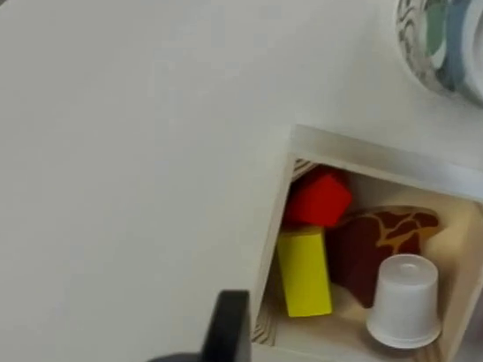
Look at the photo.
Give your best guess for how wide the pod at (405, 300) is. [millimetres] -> 40 mm
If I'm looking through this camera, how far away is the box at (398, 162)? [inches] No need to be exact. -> 15 in
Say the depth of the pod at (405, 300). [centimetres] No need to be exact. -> 40 cm
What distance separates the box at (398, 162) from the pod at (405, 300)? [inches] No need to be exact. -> 3 in
